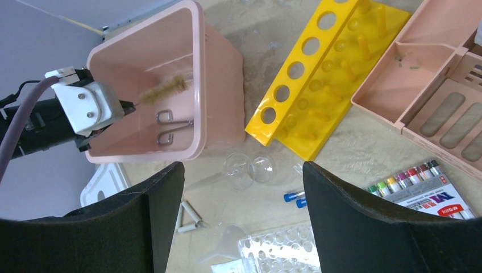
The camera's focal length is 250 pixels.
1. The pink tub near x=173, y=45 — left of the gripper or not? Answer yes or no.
yes
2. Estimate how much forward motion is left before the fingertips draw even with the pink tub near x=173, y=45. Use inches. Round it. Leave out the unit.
12
